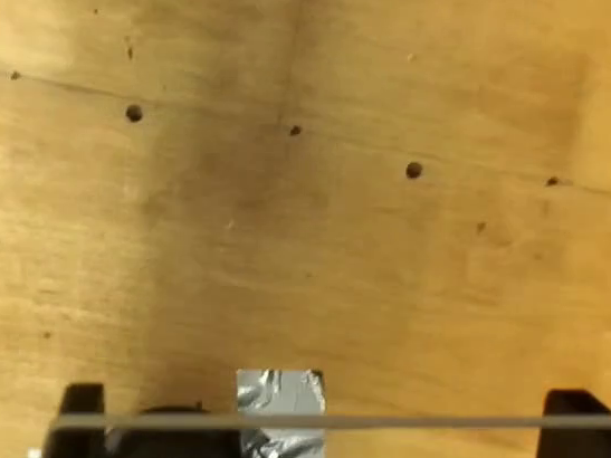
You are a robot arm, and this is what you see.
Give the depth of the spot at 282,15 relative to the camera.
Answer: About 47.5 centimeters from the camera.
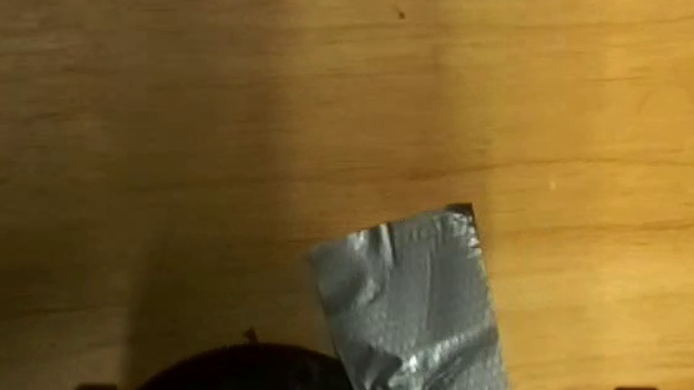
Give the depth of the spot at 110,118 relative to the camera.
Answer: About 23.1 centimeters from the camera.
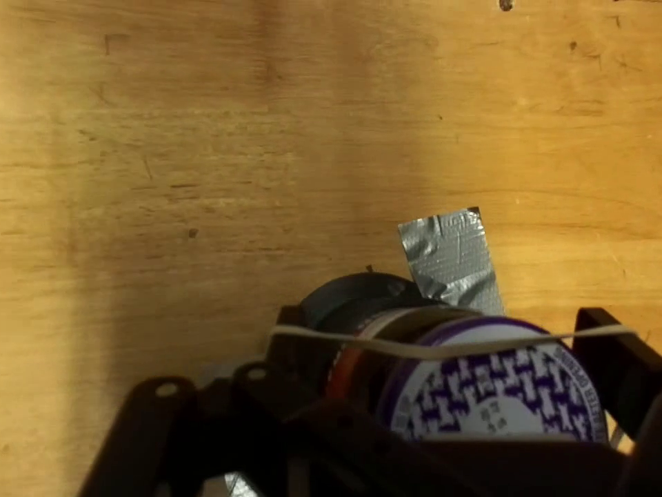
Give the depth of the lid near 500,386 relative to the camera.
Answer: About 13.5 centimeters from the camera.
